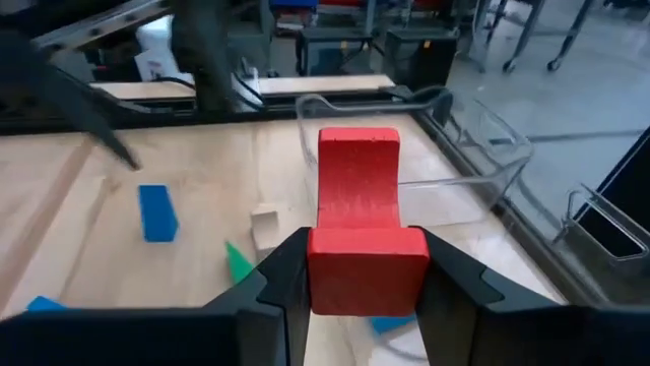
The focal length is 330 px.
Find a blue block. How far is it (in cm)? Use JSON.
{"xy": [156, 214], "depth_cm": 35.1}
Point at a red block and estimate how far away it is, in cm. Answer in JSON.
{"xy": [367, 253], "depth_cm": 8.6}
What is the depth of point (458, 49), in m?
3.406
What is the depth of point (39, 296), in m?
0.282
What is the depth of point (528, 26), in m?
2.969
